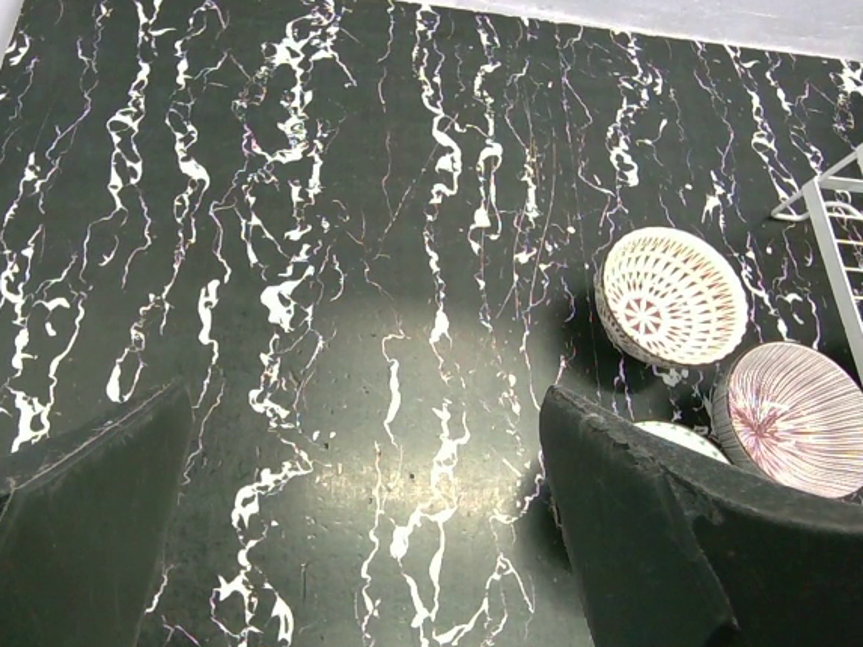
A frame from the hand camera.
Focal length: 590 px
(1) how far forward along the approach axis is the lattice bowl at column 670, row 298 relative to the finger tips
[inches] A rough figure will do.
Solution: Something like 9in.
